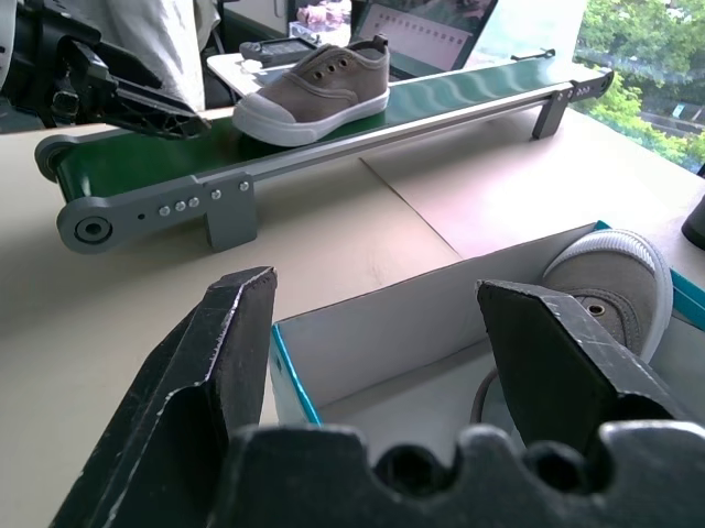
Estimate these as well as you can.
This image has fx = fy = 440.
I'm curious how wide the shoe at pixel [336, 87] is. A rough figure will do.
My estimate is 6 centimetres.
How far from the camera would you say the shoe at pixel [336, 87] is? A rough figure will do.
Estimated at 39 centimetres.
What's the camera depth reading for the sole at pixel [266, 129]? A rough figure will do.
36 centimetres.
